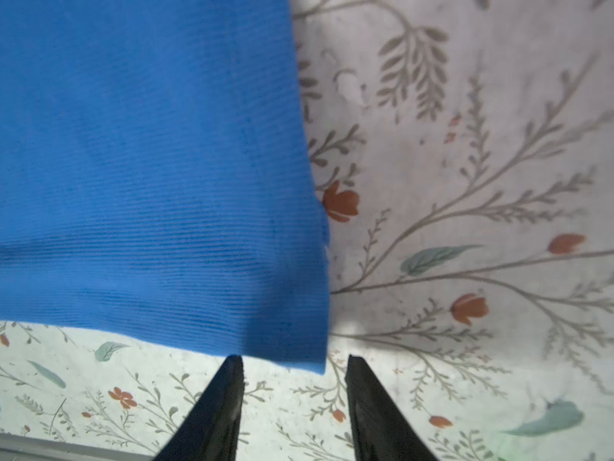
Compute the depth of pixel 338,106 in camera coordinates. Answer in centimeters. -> about 7.5 cm
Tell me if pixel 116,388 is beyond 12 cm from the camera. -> yes
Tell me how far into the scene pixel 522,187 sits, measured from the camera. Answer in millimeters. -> about 75 mm
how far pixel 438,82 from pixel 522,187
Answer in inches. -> about 1.4 in
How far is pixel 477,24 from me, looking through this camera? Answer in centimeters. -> about 6.3 cm
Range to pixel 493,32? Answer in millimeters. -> about 63 mm
